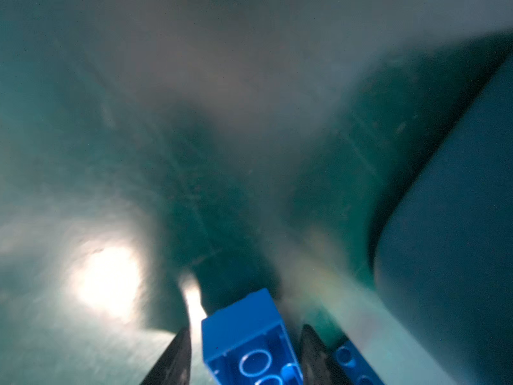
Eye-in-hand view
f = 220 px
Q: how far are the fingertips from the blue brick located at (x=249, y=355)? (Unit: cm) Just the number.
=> 1.6
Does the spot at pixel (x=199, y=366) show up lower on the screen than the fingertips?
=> yes
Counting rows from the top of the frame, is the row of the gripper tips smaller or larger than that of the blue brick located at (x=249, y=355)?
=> smaller
